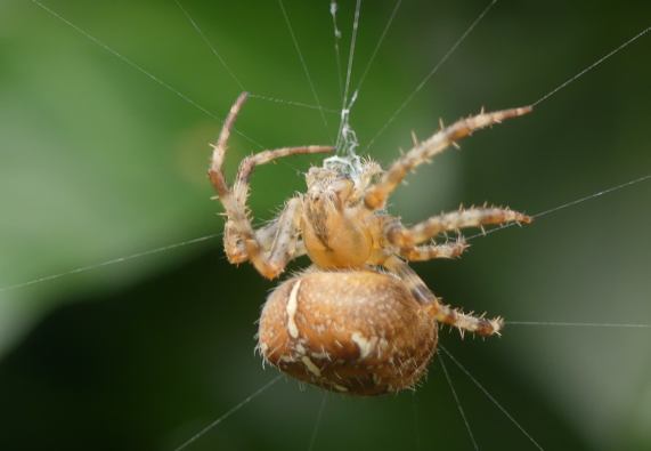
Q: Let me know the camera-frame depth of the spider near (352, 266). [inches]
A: Approximately 3 inches.
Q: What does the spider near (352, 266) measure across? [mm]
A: Approximately 16 millimeters.
